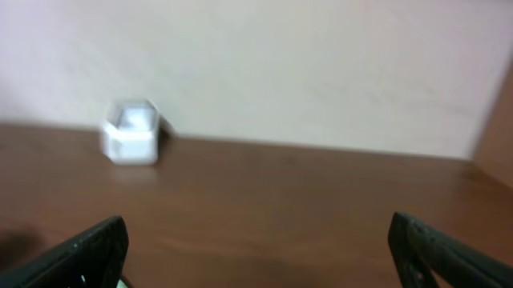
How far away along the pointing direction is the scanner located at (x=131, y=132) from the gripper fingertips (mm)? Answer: approximately 359 millimeters
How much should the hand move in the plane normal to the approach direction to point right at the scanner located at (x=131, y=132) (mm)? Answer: left 223 millimeters; down 105 millimeters
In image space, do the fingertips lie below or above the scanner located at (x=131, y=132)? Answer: below
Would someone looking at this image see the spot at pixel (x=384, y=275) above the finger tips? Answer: no
